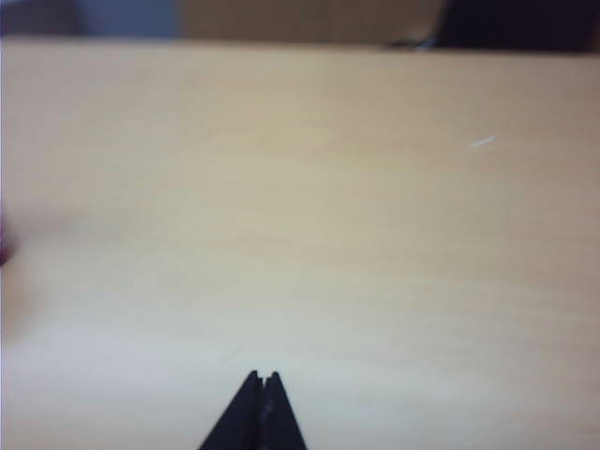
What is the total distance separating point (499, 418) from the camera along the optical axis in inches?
9.09

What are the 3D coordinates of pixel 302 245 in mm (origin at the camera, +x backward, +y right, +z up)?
(-353, -3, -18)

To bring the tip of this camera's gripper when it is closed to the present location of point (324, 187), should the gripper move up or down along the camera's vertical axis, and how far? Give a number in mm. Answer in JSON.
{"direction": "up", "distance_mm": 74}

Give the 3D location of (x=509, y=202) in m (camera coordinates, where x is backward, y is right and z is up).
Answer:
(-0.400, 0.190, 0.019)

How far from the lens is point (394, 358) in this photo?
0.263 meters

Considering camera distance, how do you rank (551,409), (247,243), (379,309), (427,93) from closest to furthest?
1. (551,409)
2. (379,309)
3. (247,243)
4. (427,93)

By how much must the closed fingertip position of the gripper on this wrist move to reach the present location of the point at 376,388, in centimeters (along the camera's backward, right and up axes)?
(-15.0, 5.0, -5.8)

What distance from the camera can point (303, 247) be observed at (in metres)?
0.350

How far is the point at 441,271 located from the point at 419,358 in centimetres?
8.6

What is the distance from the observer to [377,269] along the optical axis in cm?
32.7

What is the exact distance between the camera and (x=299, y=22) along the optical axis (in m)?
1.452

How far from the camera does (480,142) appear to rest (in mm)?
507

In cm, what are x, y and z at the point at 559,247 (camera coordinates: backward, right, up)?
(-34.8, 20.6, -1.9)

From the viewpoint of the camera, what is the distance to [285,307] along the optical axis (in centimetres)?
29.7

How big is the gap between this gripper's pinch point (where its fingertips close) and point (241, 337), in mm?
188

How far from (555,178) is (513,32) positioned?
2.644 feet

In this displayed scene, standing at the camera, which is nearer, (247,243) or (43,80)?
(247,243)

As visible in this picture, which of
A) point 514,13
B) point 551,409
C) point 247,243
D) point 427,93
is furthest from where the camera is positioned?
point 514,13

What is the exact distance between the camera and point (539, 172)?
0.448 meters

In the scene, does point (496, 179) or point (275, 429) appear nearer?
point (275, 429)

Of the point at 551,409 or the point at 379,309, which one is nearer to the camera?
the point at 551,409

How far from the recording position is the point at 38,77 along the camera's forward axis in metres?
0.735

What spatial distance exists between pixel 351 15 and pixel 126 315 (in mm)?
1374

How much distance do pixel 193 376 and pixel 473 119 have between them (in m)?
0.481

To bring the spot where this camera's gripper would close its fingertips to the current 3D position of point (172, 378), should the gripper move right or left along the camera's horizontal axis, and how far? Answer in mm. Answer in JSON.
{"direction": "left", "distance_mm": 70}

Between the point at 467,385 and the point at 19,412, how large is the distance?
252 mm

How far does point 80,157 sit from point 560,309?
1.601 feet
